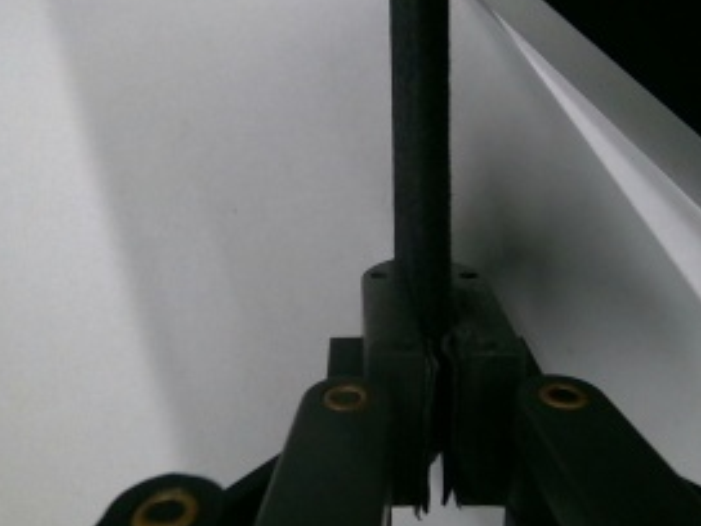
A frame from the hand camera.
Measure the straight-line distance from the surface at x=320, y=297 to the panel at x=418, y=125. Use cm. I'd say 7.8 cm.
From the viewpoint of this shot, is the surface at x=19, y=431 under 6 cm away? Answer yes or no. no
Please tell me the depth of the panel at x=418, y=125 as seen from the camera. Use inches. The panel at x=418, y=125 sits about 3.2 in away.
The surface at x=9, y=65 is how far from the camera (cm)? Roughly 18.4 cm.
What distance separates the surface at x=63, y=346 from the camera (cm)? It's about 15.3 cm away.
